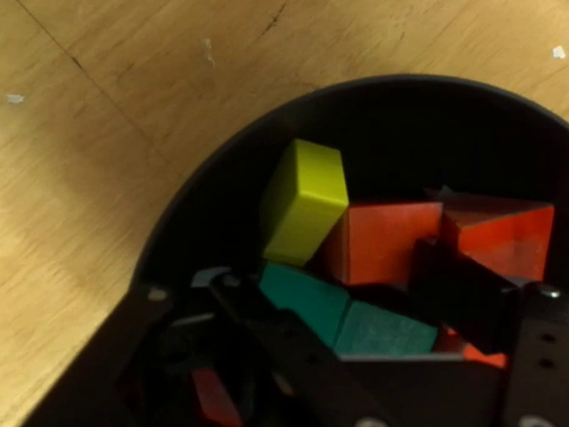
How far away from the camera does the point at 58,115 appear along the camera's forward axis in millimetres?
183

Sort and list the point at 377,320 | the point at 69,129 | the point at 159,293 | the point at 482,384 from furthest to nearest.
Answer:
1. the point at 69,129
2. the point at 377,320
3. the point at 159,293
4. the point at 482,384

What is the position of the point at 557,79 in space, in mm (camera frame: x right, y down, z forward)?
(118, -58, 206)

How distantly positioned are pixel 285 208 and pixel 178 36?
9.2 cm

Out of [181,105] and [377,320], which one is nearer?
[377,320]

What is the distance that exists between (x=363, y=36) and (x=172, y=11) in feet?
0.261

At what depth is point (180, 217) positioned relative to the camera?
0.444 feet

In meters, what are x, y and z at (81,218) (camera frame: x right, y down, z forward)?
(-0.086, 0.002, 0.189)

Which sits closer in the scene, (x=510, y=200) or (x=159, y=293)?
(x=159, y=293)

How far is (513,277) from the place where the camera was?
15.5 cm

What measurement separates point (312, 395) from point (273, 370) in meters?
0.014

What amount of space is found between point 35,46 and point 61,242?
0.263ft

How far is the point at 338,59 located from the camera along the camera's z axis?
19.4cm

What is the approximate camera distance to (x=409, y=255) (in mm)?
159

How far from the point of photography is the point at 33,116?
0.598 ft

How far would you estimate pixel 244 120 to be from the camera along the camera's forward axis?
19.2 cm

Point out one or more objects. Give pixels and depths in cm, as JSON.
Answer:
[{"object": "red cube", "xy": [390, 241], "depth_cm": 15.7}, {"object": "yellow cube", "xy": [306, 198], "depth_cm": 13.8}]

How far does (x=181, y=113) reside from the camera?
189mm
